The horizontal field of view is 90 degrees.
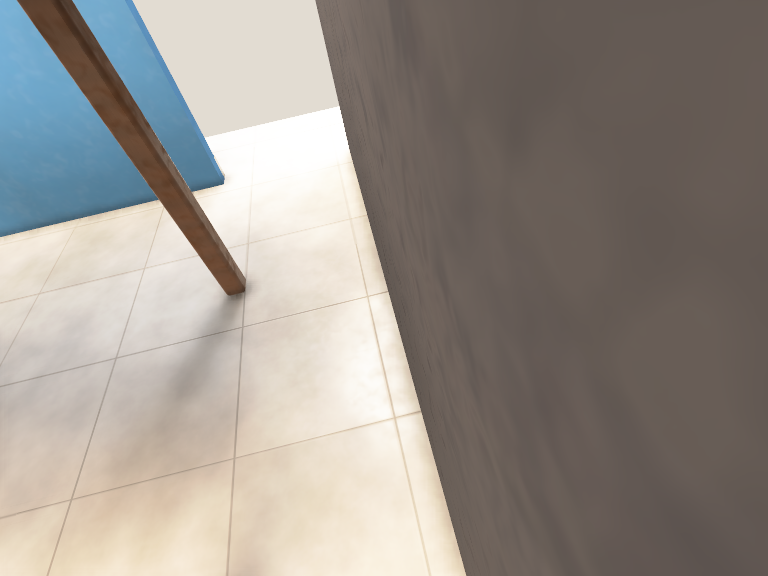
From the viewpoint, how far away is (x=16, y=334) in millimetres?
982

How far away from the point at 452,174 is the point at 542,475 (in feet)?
0.27

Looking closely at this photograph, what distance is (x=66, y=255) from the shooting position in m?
1.18

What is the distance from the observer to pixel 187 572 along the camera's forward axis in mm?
589

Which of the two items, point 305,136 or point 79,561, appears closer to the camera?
point 79,561

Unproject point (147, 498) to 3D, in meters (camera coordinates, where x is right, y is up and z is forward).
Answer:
(-0.415, -0.369, 0.670)

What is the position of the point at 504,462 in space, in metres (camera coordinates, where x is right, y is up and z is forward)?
(0.041, -0.059, 0.129)

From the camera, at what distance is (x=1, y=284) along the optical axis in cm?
112.7

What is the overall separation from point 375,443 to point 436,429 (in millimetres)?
294

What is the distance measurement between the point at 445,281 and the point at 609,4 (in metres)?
0.12

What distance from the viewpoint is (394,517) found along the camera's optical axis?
59.8 centimetres

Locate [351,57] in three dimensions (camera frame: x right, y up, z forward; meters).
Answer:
(-0.029, 0.205, 0.340)

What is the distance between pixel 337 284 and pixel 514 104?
0.89 m

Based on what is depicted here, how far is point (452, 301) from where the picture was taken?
15.1 cm

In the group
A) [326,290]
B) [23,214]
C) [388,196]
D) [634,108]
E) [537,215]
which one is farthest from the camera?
[23,214]

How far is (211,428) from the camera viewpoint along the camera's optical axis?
0.74 m

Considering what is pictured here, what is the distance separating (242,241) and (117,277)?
35.9 centimetres

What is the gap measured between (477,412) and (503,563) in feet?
0.29

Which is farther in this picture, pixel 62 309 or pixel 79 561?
pixel 62 309

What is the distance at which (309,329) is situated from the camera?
860mm

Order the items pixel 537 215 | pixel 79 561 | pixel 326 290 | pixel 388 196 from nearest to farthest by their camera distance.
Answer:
pixel 537 215 < pixel 388 196 < pixel 79 561 < pixel 326 290

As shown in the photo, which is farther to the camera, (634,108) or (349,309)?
(349,309)

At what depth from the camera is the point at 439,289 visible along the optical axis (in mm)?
175
